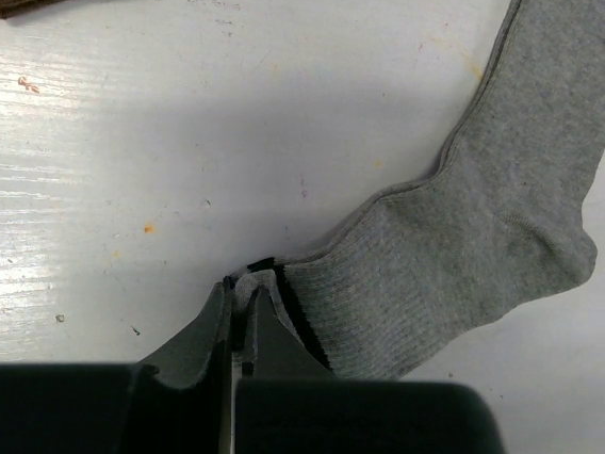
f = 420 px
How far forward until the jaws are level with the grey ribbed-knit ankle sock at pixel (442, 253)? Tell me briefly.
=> Around 2.9 cm forward.
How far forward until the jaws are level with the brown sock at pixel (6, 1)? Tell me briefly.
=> Around 3.6 cm forward.
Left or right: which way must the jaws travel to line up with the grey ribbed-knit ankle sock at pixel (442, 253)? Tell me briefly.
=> The grey ribbed-knit ankle sock at pixel (442, 253)? right.
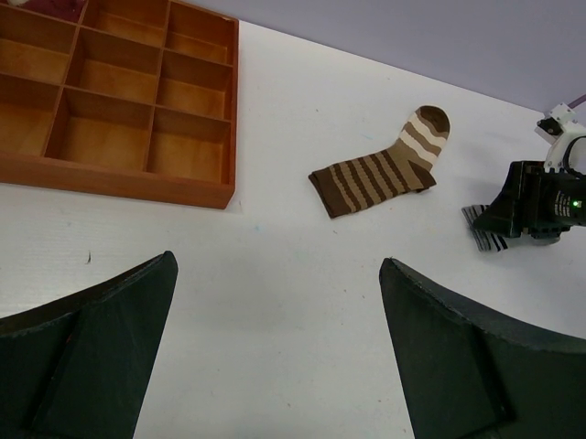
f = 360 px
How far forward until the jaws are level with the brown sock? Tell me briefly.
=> Around 28.0 cm forward.
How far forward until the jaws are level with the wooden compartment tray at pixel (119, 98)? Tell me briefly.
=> Around 24.8 cm forward.
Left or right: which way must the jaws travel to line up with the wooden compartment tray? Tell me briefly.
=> The wooden compartment tray? left.
